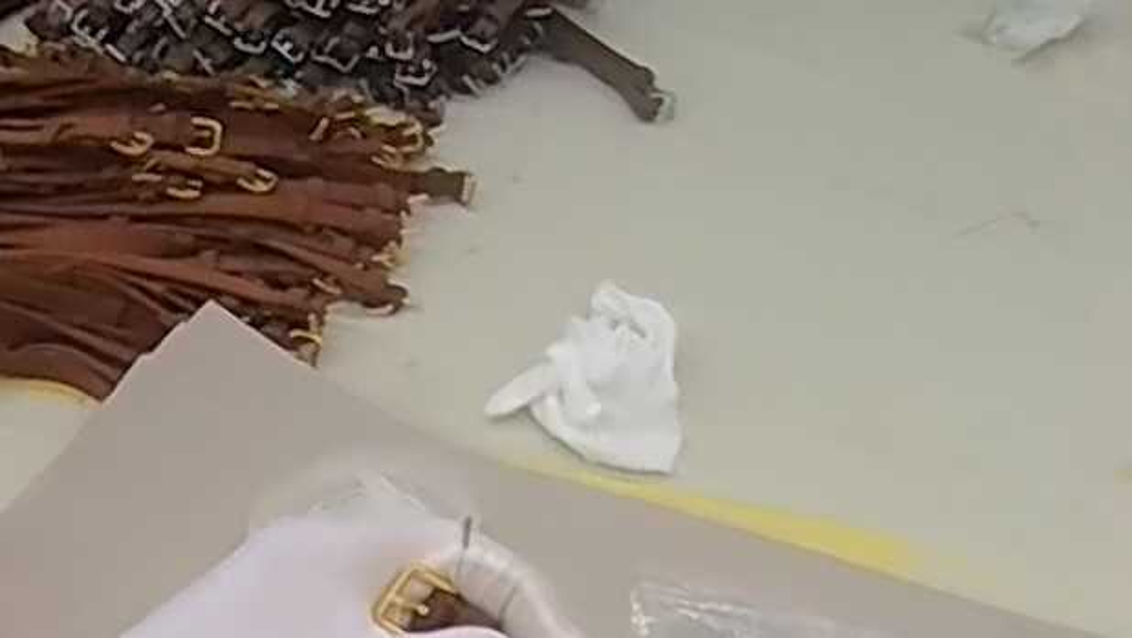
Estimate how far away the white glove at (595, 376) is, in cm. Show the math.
Opposite edges: (493, 394), (671, 470)
Real size ≈ 9.9 cm
Size in pixels = √((671 - 493)² + (470 - 394)²) = 194 px
Focal length ≈ 1210 px
Distance = focal length · real size / size in pixels = 1210 · 9.9 / 194 = 61.7 cm
